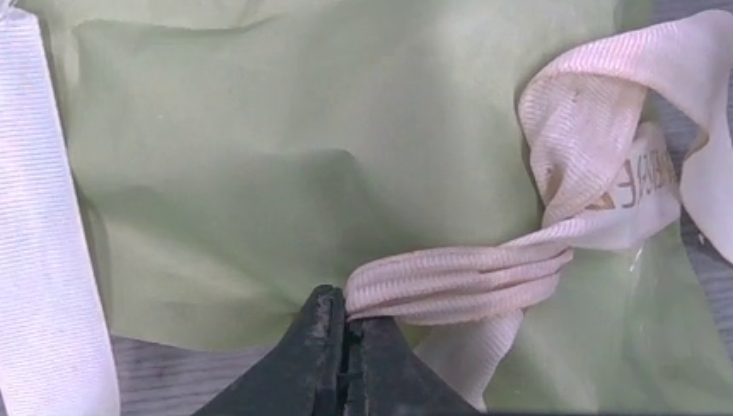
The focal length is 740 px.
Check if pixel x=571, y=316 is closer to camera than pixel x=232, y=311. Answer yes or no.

yes

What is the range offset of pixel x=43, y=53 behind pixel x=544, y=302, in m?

Approximately 0.022 meters.

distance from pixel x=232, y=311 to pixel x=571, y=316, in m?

That's roughly 0.076 meters.

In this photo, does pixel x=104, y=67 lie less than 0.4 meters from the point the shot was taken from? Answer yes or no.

yes

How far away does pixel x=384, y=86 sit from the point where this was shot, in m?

0.143 meters.

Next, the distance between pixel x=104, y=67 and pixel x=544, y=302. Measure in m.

Estimated: 0.104 meters.

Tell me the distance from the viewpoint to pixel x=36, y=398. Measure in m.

Somewhere near 0.165 meters.

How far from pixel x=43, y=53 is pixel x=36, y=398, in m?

Best guess: 0.077 meters.

